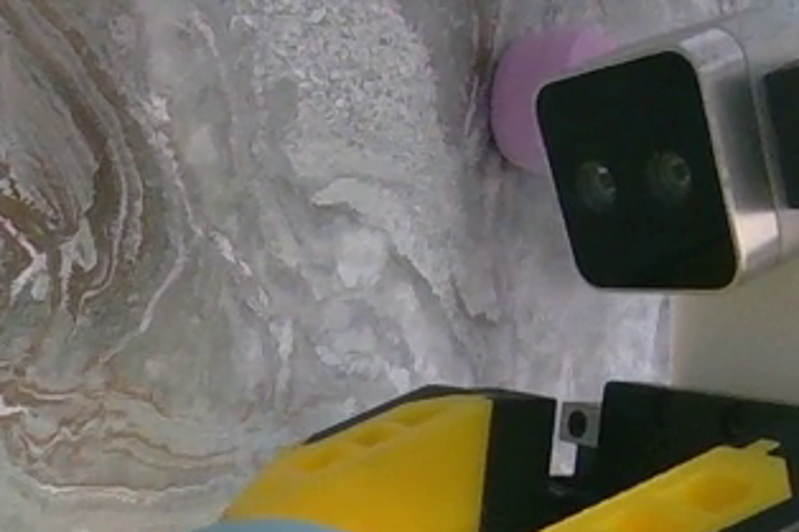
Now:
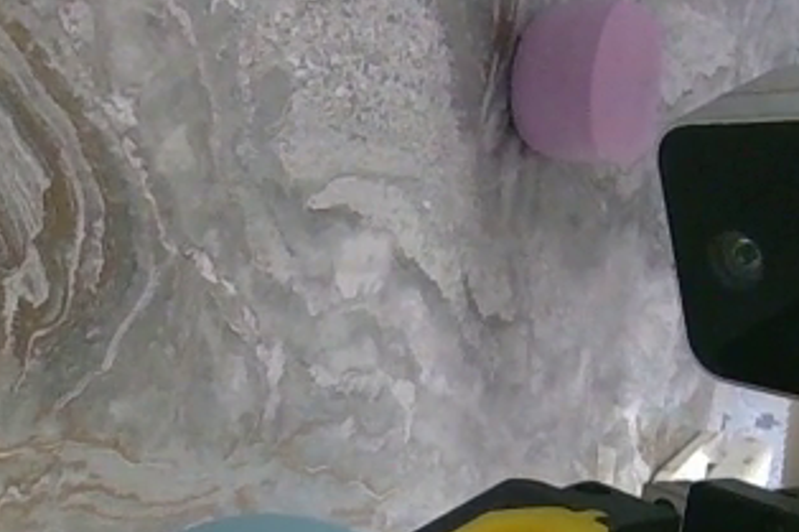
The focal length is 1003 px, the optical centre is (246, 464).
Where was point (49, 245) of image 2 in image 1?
[98, 219]
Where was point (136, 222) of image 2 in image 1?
[168, 205]
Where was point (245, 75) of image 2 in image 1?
[259, 84]
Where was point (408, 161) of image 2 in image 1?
[400, 168]
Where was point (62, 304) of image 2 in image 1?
[107, 270]
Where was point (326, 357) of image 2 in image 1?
[330, 339]
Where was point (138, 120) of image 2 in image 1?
[171, 117]
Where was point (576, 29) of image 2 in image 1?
[547, 54]
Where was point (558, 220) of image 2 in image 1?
[537, 231]
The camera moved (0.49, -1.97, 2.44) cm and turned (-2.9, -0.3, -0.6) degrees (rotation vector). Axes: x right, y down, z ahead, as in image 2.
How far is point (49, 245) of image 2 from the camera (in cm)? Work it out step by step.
In image 1: (98, 219)
Lens distortion: small
Corrected for the turn = (98, 219) rotated by (2.9, 0.3, 0.6) degrees = (104, 163)
Shift in y = 163 - 245 = -82 px
Pixels from centre = 163 - 464 = -301 px
Depth = (focal length × move down - pixels from centre × move ahead) / shift = (1003 × (-1.97) - (-301) × 2.44) / (-82) = (-1975.91 - (-734.44)) / (-82) = -1241.47 / (-82) = 15.1 cm
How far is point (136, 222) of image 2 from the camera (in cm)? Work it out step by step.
In image 1: (168, 205)
Lens distortion: small
Corrected for the turn = (168, 205) rotated by (2.9, 0.3, 0.6) degrees = (175, 149)
Shift in y = 149 - 222 = -73 px
Pixels from centre = 149 - 464 = -315 px
Depth = (focal length × move down - pixels from centre × move ahead) / shift = (1003 × (-1.97) - (-315) × 2.44) / (-73) = (-1975.91 - (-768.6)) / (-73) = -1207.31 / (-73) = 16.5 cm
